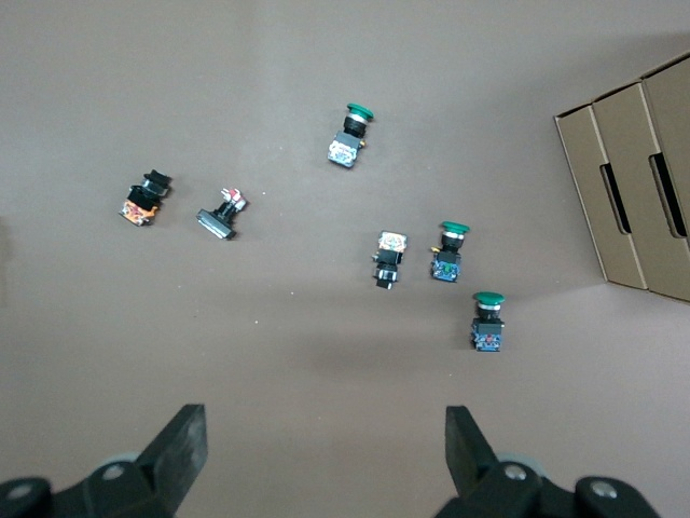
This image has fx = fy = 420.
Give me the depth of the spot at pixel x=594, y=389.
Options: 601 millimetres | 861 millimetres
601 millimetres
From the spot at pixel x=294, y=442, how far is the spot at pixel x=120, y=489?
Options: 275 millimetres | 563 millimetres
563 millimetres
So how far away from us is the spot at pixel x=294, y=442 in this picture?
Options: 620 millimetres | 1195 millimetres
620 millimetres
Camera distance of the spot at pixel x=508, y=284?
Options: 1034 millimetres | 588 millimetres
588 millimetres
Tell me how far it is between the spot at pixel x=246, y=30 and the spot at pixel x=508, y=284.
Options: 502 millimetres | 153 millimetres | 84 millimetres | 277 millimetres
502 millimetres
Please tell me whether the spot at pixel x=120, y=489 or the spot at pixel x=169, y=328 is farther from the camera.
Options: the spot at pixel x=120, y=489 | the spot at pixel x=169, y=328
the spot at pixel x=169, y=328
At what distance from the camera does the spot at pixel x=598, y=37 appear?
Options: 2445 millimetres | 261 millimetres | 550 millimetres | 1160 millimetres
550 millimetres
